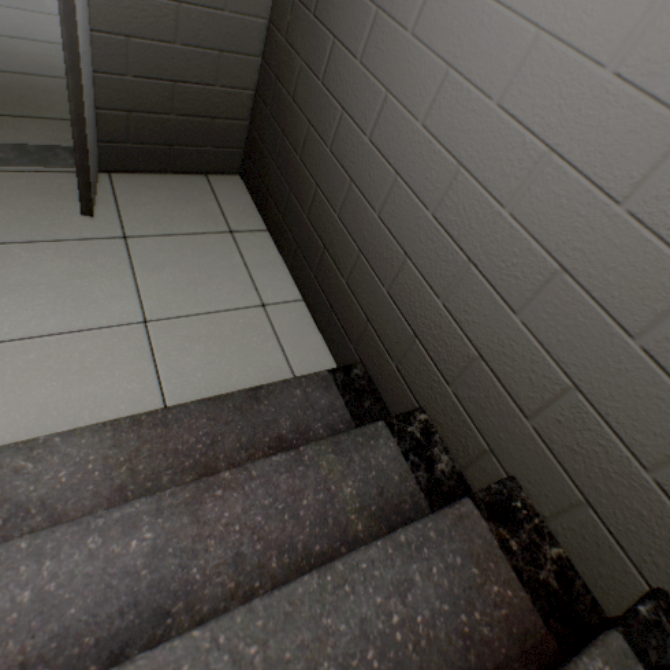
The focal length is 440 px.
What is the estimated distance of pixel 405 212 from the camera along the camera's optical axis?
4.43 ft

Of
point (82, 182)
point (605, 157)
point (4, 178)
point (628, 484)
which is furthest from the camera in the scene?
point (4, 178)

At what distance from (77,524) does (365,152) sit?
1.32 metres

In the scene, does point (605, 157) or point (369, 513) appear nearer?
point (605, 157)

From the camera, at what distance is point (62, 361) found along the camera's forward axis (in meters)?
1.51

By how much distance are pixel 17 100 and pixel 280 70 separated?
1586mm

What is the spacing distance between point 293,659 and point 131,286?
147 centimetres

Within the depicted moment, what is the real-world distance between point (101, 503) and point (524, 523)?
1.05 metres

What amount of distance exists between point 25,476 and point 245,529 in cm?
59

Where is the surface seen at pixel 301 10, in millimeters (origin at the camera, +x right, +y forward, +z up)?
(-137, 1653, 1316)

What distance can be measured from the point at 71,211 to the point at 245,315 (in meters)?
0.95

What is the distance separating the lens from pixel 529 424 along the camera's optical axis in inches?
43.7

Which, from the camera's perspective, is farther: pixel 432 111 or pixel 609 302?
pixel 432 111

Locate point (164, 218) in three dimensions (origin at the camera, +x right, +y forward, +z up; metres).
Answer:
(-0.85, 2.10, 0.59)

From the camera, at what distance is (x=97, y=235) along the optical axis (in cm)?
190

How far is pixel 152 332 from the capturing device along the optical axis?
170 cm

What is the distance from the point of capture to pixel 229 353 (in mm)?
1754

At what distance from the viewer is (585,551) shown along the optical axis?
1.05 meters

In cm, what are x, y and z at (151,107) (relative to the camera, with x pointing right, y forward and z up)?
(-89, 199, 110)

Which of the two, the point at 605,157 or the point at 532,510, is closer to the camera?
the point at 605,157

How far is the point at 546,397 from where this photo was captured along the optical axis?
3.46ft

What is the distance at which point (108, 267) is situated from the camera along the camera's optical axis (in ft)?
5.95

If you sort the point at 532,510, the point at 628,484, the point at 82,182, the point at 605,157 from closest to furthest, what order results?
the point at 605,157 → the point at 628,484 → the point at 532,510 → the point at 82,182
